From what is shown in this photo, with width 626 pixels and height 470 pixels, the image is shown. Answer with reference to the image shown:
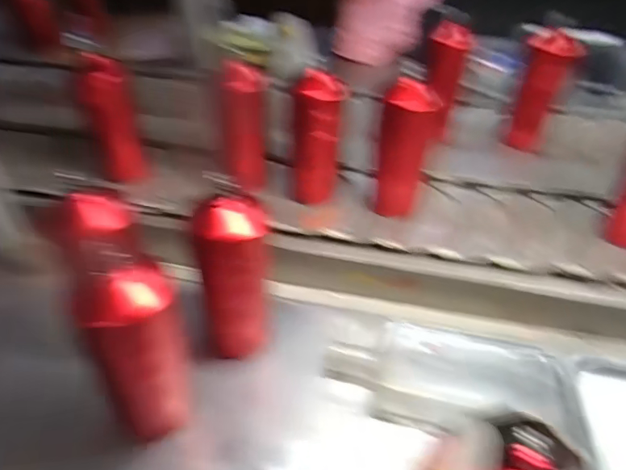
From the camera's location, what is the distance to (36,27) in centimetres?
129.2

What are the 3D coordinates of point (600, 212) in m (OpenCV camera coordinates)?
(0.426, -0.033, 0.692)

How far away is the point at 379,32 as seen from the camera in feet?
3.890

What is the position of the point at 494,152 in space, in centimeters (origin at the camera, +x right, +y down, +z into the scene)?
(33.8, -15.4, 86.3)

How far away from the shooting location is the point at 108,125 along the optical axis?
2.298ft

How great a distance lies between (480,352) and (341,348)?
0.145m

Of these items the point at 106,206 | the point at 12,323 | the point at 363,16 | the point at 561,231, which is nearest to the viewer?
the point at 106,206

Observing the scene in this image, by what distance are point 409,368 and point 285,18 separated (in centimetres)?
101.0

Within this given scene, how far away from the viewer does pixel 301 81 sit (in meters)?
0.617

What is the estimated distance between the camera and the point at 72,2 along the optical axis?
134.7 cm

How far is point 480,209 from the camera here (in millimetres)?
704

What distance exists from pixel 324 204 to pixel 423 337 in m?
0.286

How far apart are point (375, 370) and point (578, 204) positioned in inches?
16.99

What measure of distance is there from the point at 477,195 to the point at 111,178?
592 mm

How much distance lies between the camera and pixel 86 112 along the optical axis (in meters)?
0.681

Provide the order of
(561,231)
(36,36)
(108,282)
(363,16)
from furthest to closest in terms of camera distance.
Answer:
(36,36) → (363,16) → (561,231) → (108,282)

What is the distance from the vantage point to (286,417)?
0.485 m

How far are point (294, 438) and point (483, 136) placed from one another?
0.649m

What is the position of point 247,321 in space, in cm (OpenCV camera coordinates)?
(-7.2, 9.5, 49.8)

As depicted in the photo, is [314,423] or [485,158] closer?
[314,423]

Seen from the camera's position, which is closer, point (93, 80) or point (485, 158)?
point (93, 80)

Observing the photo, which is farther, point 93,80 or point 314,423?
point 93,80

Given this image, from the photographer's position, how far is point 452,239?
650 millimetres
